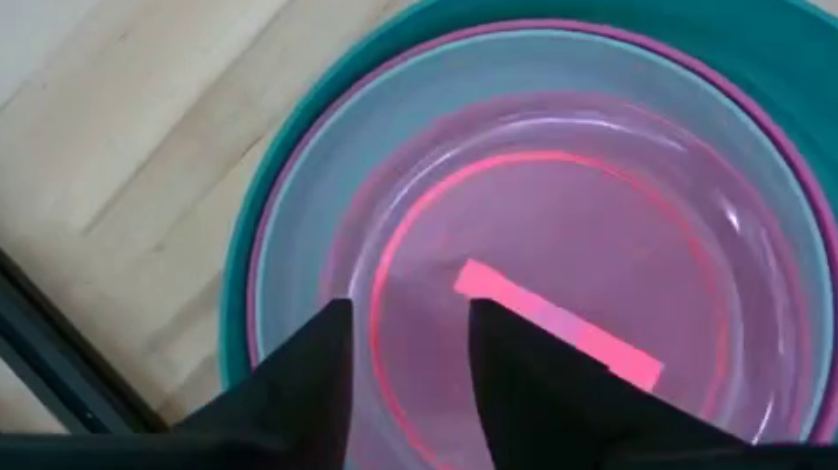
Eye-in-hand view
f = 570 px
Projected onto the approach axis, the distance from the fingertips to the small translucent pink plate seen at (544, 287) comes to 3.5 inches.
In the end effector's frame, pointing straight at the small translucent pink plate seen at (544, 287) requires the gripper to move down.
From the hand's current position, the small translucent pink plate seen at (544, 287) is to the right.
